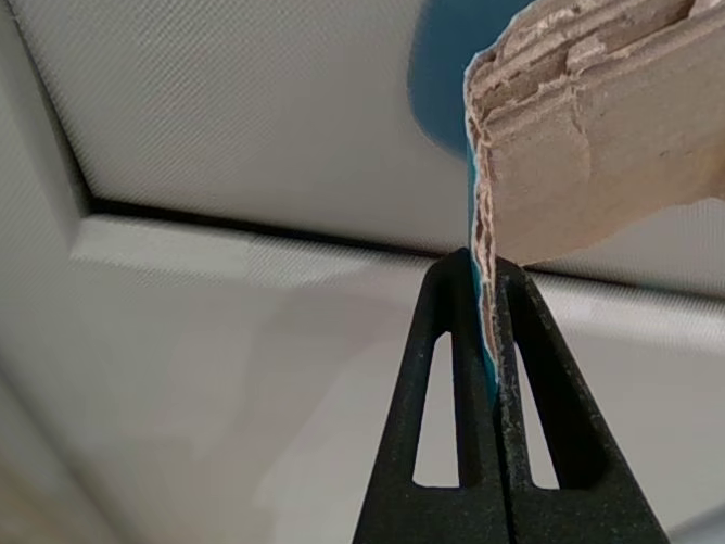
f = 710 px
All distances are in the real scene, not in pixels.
The segment joining the spot at pixel [0, 185] and the spot at pixel [331, 355] has a length of 12.9 centimeters.
Seen from the camera, the spot at pixel [331, 355] lies at a depth of 27.8 centimeters.
In this image, the depth of the spot at pixel [639, 306] is roughly 25.2 centimeters.
By my estimate, the spot at pixel [363, 115] is 18.1 centimeters from the camera.
